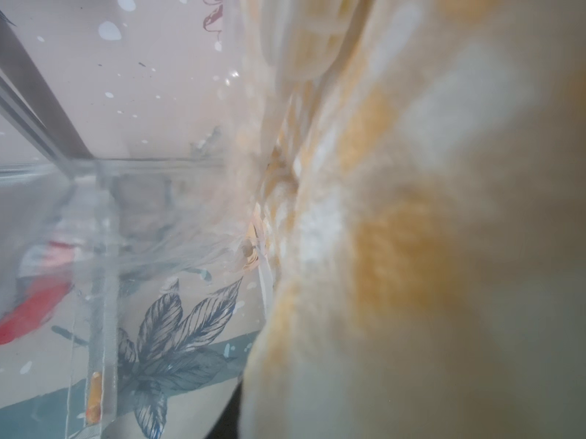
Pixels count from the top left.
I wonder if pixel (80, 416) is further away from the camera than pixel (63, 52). Yes.
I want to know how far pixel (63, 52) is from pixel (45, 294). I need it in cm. 47.6 cm.
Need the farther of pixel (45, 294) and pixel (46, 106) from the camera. Pixel (45, 294).
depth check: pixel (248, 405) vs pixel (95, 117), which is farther Pixel (95, 117).
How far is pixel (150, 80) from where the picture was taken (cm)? 50.7 cm.
